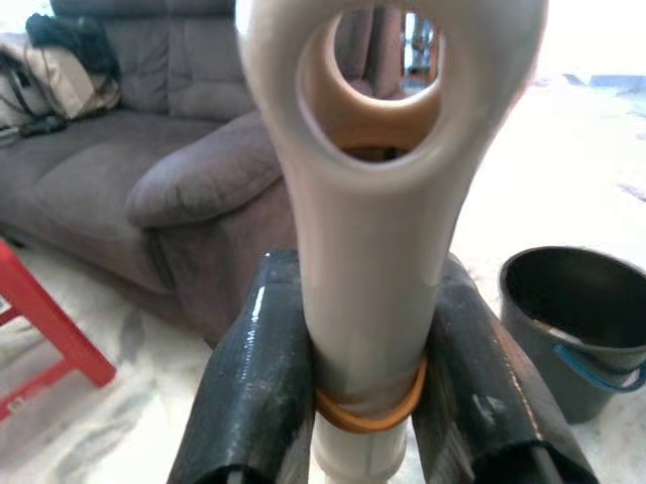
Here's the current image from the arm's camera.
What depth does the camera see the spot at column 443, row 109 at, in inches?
approx. 2.5 inches
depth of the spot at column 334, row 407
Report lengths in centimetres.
approx. 6.9 centimetres
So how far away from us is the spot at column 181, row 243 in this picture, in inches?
approx. 31.1 inches
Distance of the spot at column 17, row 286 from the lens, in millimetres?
approx. 808 millimetres
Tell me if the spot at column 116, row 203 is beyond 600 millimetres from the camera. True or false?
true
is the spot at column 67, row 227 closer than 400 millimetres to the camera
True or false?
false
